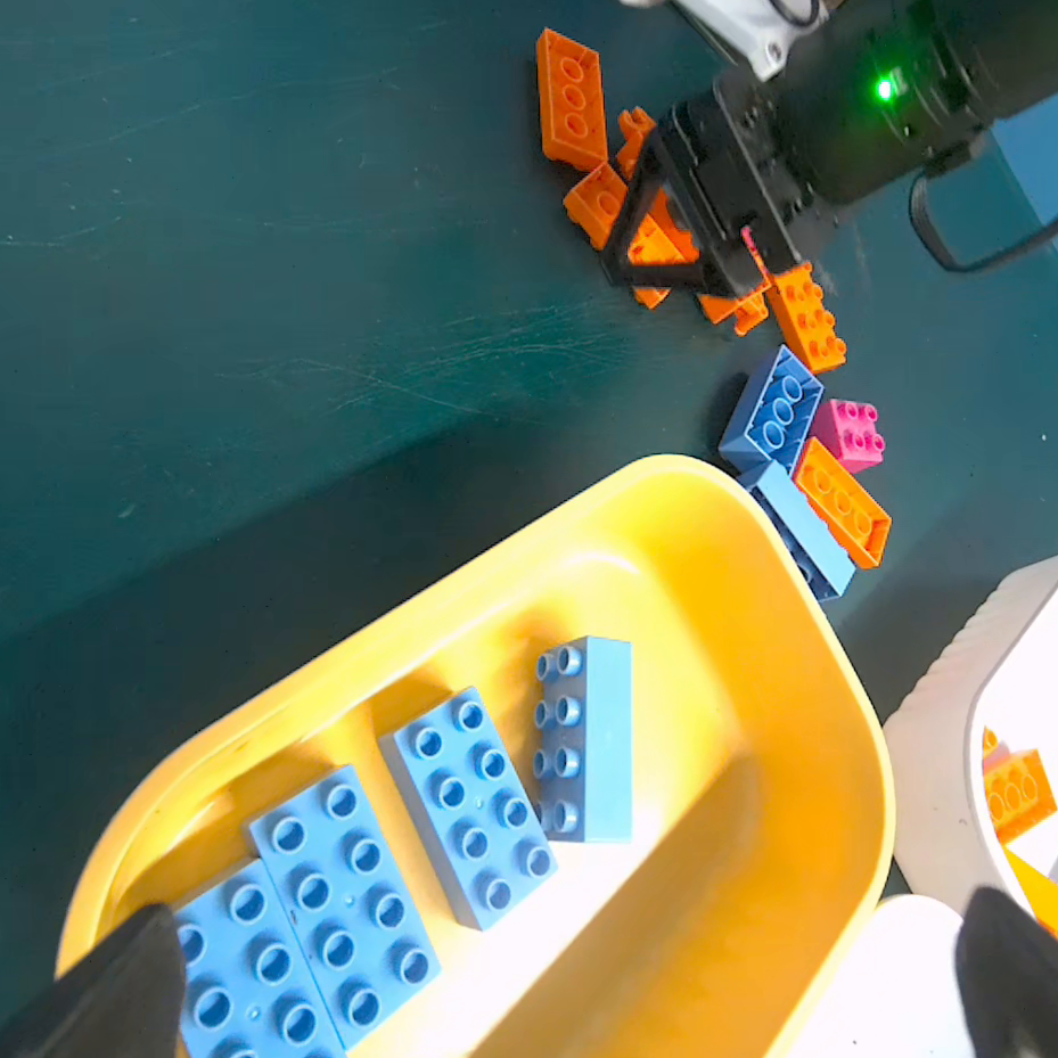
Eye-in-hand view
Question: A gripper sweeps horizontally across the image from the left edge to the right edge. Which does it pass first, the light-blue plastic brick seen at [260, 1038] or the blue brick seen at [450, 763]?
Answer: the light-blue plastic brick

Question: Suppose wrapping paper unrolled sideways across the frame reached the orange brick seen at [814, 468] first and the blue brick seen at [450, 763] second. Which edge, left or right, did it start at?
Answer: right

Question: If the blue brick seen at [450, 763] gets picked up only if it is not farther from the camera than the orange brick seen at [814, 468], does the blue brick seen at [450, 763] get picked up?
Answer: yes

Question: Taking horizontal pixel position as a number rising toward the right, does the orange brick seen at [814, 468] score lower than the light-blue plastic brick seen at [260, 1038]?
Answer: no

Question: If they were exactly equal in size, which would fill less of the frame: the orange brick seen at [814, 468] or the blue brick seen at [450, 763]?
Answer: the orange brick

